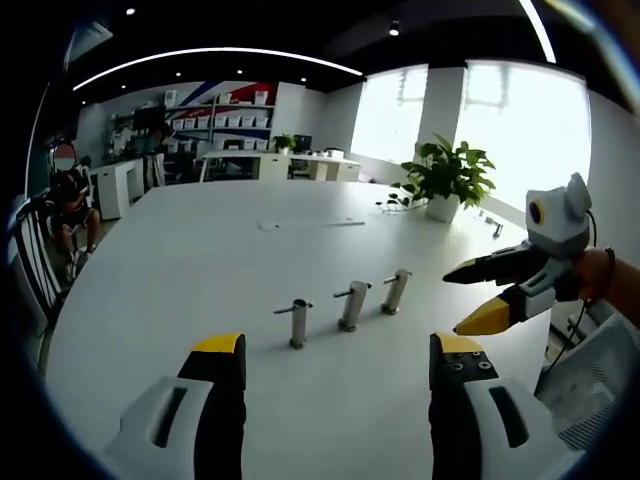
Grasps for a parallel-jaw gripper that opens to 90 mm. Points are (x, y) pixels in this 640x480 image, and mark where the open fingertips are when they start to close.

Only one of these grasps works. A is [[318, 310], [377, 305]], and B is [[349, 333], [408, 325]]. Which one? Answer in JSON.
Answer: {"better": "A", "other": "misses"}

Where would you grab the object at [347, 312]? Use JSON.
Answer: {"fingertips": [[339, 301], [366, 311]]}

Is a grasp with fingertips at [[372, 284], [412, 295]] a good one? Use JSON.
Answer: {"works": true}

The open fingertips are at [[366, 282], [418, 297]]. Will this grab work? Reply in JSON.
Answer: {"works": true}

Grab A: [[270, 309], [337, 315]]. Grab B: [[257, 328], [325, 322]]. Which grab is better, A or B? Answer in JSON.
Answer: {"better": "B", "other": "slips"}

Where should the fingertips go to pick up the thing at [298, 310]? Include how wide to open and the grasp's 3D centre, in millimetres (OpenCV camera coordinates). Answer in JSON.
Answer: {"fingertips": [[287, 315], [313, 331]], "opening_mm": 34, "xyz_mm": [-33, 82, 206]}

